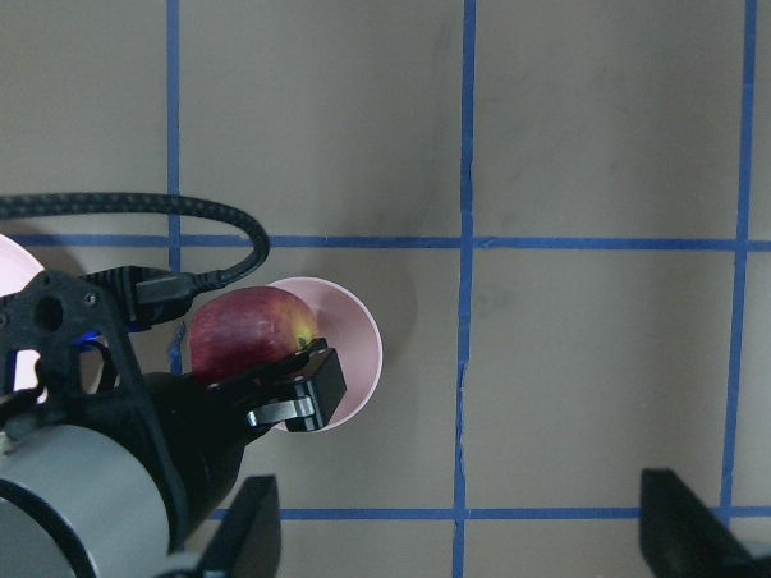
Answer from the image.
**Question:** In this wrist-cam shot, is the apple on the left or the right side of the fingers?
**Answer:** Left

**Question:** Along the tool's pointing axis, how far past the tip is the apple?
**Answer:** 18.9 centimeters

